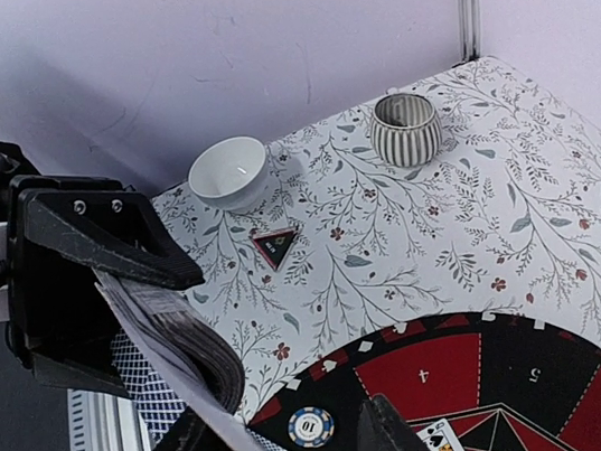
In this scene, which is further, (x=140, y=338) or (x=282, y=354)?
(x=282, y=354)

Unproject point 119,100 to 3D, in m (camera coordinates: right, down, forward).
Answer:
(-0.295, -0.204, 0.551)

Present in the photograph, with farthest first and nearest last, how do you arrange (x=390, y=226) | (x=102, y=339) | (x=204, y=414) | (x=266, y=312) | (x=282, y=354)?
(x=390, y=226), (x=266, y=312), (x=282, y=354), (x=102, y=339), (x=204, y=414)

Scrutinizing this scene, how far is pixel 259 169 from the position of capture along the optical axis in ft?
1.607

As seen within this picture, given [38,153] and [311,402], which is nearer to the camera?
[311,402]

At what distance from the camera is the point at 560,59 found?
47.8 centimetres

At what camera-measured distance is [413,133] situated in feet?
1.492

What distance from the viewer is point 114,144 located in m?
0.602

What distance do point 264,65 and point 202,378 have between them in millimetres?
588

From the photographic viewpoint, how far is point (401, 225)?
1.516ft

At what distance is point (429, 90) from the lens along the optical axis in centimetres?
61.5

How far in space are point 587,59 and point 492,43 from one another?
22.7 cm

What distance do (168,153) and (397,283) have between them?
465 millimetres

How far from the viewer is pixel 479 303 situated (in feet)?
1.222

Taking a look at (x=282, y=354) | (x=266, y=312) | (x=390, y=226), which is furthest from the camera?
(x=390, y=226)

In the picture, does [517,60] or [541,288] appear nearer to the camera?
[541,288]

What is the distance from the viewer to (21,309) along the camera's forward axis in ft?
0.466

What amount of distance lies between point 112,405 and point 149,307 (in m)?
0.404

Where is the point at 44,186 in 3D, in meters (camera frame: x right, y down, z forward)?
(-0.122, -0.018, 0.152)

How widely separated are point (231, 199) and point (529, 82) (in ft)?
1.815

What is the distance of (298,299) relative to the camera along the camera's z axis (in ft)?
1.433

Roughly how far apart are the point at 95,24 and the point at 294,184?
0.390 meters

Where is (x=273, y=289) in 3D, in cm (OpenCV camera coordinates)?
(-3.2, 7.6, 45.3)
